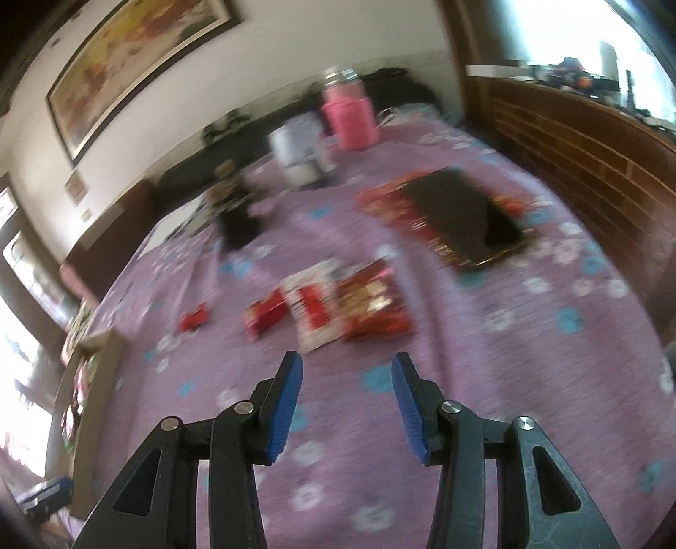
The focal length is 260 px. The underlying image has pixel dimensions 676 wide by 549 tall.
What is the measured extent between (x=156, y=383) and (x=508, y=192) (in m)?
0.432

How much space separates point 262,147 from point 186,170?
55.1 centimetres

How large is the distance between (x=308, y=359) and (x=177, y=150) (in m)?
1.950

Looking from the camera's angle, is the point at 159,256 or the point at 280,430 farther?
the point at 159,256

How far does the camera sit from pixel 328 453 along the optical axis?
0.444 ft

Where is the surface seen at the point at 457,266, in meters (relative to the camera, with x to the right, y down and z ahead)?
(0.093, -0.019, 0.199)

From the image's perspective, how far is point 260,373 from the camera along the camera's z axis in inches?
7.53

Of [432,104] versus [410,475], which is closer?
[410,475]

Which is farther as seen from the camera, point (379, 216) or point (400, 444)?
point (379, 216)

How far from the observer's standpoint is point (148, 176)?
143.7 centimetres

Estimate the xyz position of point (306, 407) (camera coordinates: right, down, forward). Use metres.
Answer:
(-0.025, 0.079, 0.161)

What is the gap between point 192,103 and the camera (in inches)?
45.69

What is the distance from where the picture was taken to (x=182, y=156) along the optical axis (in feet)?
4.591

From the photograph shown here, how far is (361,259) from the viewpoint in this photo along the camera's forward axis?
0.240 m

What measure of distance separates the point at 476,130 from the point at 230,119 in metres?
1.385

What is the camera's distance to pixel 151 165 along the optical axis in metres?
1.387

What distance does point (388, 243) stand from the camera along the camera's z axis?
0.764 feet

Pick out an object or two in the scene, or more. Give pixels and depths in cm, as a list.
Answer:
- phone (465, 220): 22.1 cm
